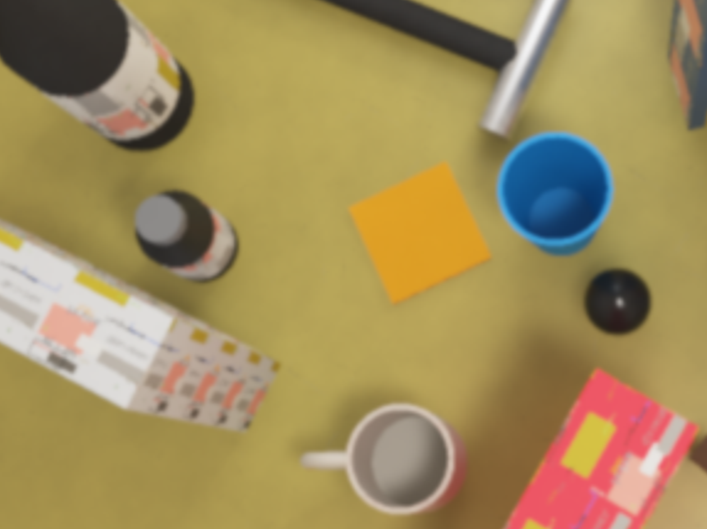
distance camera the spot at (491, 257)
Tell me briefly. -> Seen from the camera, the spot at (491, 257) lies at a depth of 1.060 metres.
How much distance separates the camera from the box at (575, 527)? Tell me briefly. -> The camera is separated from the box at (575, 527) by 0.802 metres.
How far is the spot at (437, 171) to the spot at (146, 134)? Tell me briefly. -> The straight-line distance between the spot at (437, 171) and the spot at (146, 134) is 0.203 metres.
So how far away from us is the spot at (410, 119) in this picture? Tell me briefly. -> The spot at (410, 119) has a depth from the camera of 1.089 metres.
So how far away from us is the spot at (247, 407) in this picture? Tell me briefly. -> The spot at (247, 407) is at a depth of 1.046 metres.
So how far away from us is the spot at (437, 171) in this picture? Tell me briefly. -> From where the picture was taken, the spot at (437, 171) is about 1.076 metres away.
